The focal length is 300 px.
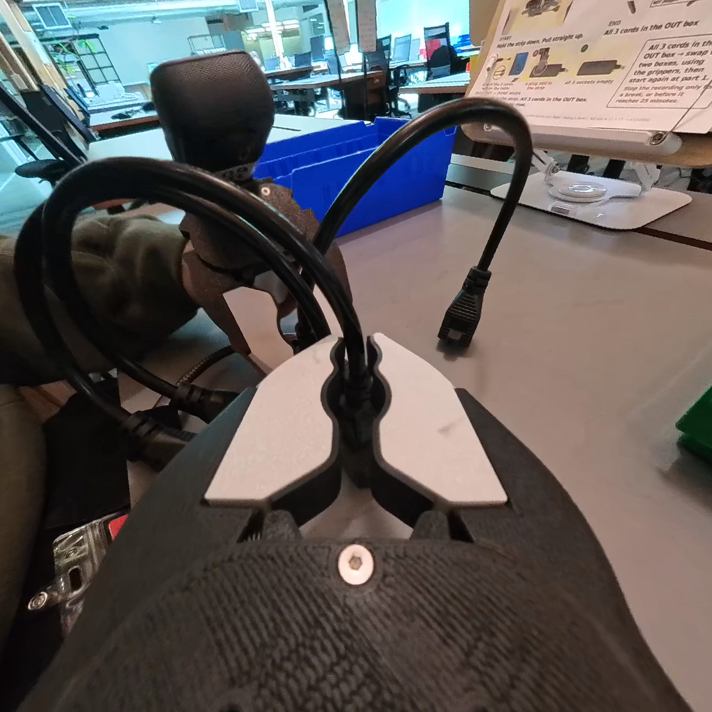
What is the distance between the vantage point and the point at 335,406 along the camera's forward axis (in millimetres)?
106

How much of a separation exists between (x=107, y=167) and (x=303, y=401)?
0.09m

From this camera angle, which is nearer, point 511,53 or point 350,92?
point 511,53

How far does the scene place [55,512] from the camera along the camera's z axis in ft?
0.72

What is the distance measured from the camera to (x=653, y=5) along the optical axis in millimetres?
290

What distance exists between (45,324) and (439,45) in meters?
5.06

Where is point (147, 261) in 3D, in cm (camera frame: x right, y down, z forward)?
(-16.3, -7.4, 23.3)

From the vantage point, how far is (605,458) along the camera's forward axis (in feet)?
0.60

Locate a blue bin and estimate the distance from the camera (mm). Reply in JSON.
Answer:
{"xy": [401, 182], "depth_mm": 450}

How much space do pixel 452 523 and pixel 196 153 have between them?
0.538ft

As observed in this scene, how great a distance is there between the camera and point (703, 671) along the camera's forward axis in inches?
4.77

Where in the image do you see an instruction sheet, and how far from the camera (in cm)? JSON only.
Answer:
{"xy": [593, 74], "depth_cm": 32.7}

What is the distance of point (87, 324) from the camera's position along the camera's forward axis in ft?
0.47

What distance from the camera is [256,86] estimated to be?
11.7 cm

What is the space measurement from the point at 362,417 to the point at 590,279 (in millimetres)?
309

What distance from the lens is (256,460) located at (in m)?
0.07

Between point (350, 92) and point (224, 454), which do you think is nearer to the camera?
point (224, 454)

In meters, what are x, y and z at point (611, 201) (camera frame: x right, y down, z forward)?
(0.367, -0.221, 0.428)

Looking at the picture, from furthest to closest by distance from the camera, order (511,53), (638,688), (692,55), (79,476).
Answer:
(511,53), (692,55), (79,476), (638,688)
